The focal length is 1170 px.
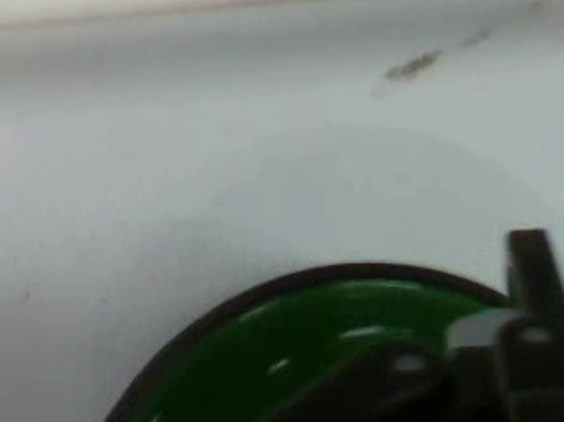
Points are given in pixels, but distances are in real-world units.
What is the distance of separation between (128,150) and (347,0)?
89mm

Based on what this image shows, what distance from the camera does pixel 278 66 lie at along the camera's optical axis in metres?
0.389

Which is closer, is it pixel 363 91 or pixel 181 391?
pixel 181 391

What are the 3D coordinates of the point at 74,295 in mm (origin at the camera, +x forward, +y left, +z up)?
(368, 63, -26)

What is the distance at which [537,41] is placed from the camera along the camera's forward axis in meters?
0.387

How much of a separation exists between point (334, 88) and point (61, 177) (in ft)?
0.302

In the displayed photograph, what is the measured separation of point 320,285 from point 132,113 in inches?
4.72

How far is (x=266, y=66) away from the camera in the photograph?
38.9cm

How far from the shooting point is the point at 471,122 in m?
0.379

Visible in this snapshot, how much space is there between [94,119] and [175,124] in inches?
1.04

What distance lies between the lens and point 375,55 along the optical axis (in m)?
0.388

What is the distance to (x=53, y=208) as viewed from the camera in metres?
0.378

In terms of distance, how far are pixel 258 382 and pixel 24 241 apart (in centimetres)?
11.4

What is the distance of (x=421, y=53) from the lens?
388mm

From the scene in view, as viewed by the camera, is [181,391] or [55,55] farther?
[55,55]

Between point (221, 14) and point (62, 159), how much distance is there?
71 millimetres

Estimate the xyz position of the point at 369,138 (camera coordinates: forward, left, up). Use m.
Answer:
(0.379, -0.028, 0.024)

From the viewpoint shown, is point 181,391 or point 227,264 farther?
point 227,264

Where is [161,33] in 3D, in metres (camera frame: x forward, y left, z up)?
(0.394, 0.040, 0.059)

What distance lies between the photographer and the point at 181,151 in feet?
1.250

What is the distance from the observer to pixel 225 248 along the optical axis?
37.0 centimetres
